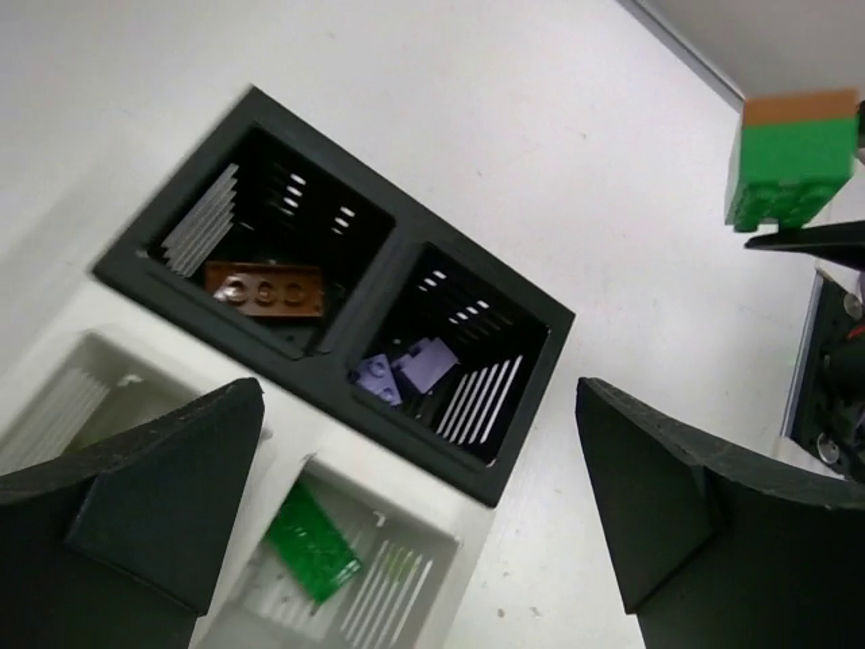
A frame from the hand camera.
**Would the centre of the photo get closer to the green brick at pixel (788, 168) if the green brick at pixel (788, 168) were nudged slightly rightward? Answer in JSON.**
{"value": "no"}

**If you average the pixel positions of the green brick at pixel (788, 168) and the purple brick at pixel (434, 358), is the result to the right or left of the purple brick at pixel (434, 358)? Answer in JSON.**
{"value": "right"}

